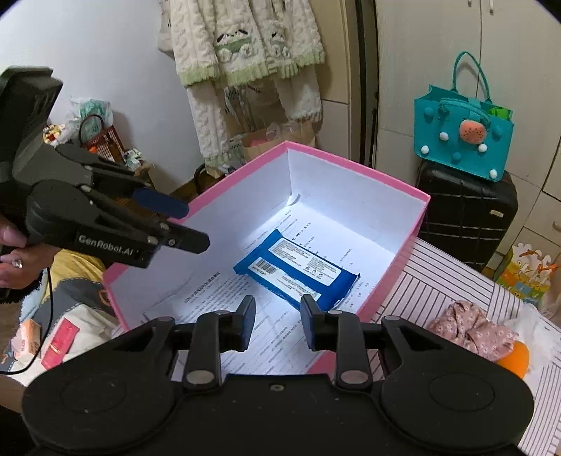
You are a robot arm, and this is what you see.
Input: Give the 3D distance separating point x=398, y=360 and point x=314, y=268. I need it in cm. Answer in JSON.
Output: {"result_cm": 24.8}
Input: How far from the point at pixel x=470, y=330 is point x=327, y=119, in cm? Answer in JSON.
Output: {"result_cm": 115.5}
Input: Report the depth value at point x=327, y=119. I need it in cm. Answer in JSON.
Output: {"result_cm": 113.1}
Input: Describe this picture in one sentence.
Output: A black gripper is held over a table beside an open white bin with pink edges that has a blue package with a white label inside, with bags, clothes and cupboards in the background.
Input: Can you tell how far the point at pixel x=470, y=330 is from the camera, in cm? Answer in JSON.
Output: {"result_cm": 19.6}
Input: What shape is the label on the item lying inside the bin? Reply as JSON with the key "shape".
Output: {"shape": "rectangular"}
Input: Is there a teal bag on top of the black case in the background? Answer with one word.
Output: Yes
